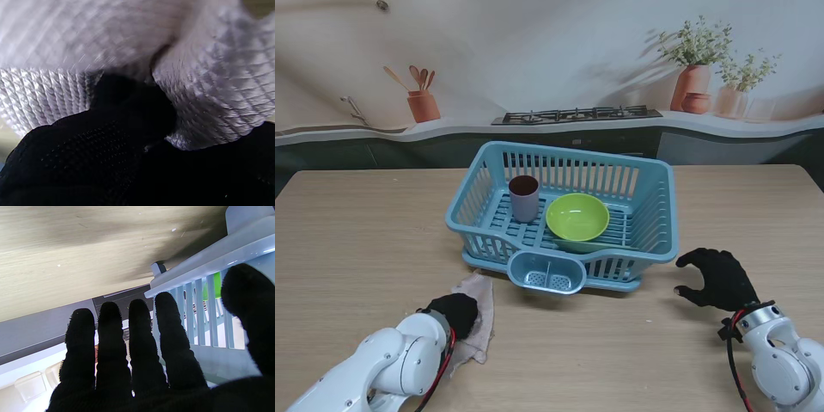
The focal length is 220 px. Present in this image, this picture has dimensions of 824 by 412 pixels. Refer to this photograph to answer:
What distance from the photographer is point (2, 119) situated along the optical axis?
142 mm

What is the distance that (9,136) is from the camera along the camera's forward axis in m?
0.159

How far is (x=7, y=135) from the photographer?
0.159 meters

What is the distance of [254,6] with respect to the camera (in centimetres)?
8.1
